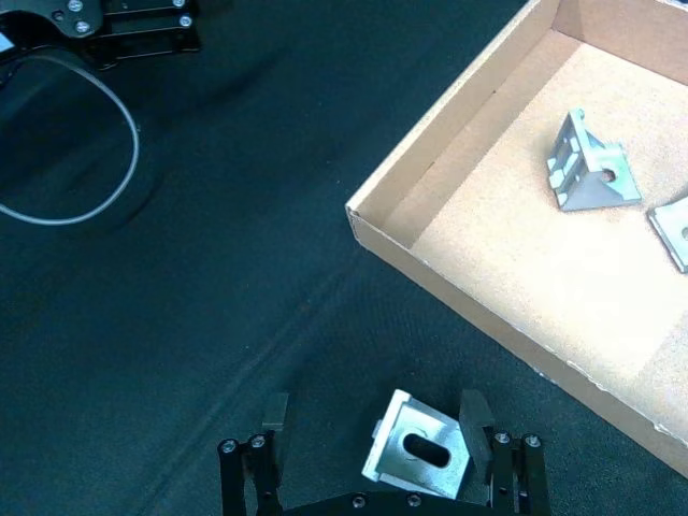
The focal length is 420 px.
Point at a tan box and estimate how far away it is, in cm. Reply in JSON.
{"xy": [582, 290], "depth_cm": 21.2}
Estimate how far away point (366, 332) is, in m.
0.221
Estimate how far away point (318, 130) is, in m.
0.274
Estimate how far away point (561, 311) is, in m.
0.210
